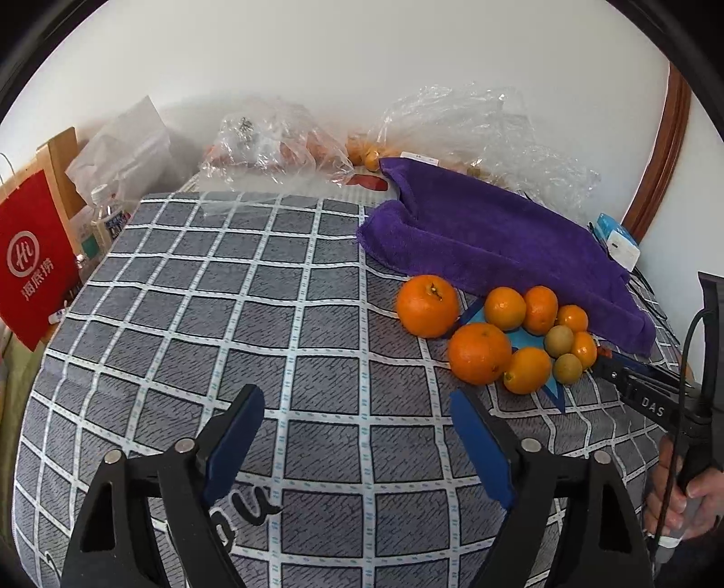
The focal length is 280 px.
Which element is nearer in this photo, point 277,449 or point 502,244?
point 277,449

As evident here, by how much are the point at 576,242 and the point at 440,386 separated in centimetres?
37.3

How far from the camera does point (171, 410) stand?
119mm

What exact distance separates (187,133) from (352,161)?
1.163 ft

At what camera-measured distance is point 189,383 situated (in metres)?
0.133

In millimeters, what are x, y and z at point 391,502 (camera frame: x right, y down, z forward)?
(16, 89, 109)

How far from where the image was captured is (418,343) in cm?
18.1

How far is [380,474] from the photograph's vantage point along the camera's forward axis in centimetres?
11.9

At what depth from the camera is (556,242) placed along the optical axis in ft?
1.077

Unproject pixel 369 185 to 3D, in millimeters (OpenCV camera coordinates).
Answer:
(15, -169, 339)

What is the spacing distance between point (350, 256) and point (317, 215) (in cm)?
7.0

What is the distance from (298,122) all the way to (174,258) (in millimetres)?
246

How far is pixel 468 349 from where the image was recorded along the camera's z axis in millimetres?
151

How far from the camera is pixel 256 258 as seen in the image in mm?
210

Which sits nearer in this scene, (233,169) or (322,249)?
(322,249)

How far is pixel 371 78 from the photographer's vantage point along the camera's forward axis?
0.342 meters

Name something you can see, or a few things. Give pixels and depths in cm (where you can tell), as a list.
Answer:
- red paper bag [32,267]
- biggest orange [428,305]: 16.5 cm
- bottle [107,217]
